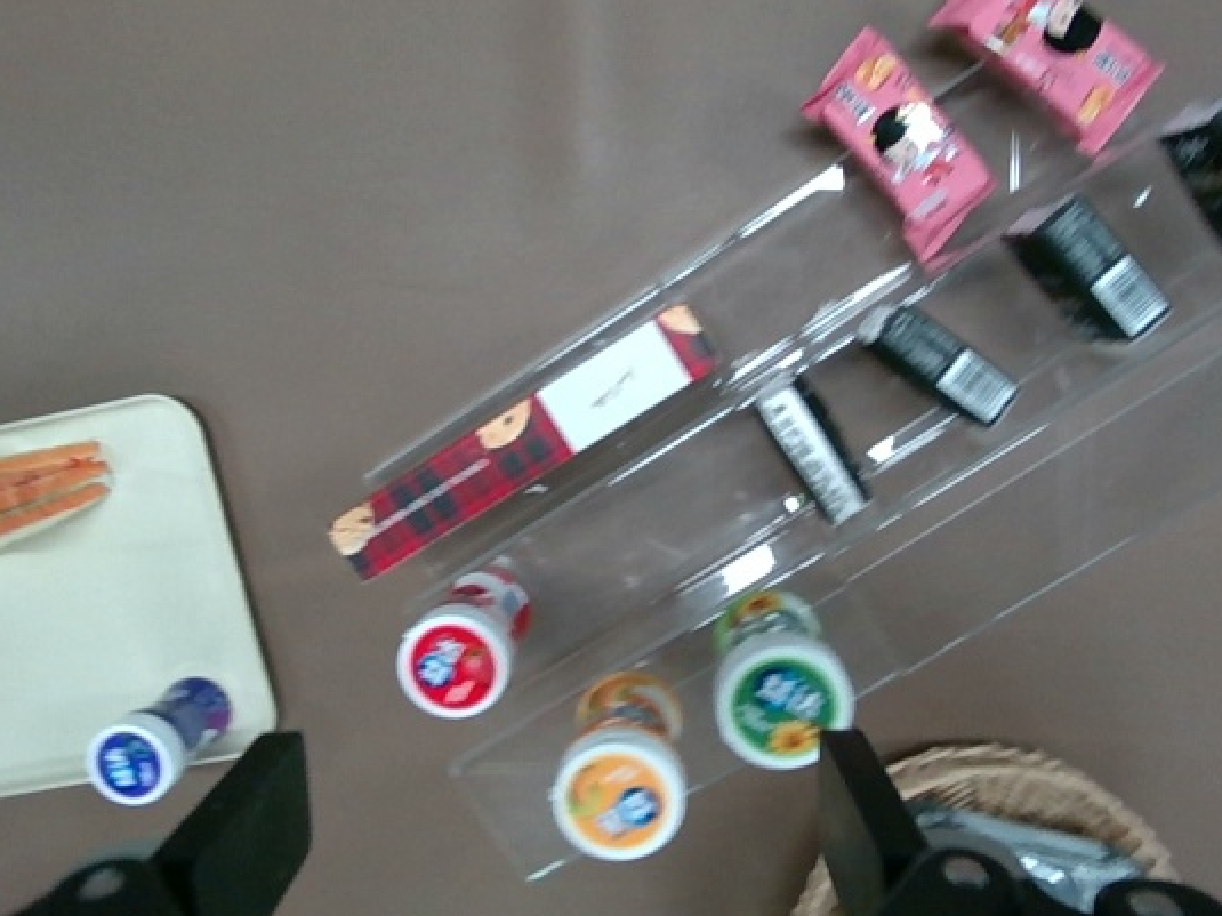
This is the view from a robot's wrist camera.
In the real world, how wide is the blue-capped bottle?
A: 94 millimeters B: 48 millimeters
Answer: B
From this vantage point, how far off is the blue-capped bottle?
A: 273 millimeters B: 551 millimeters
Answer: B
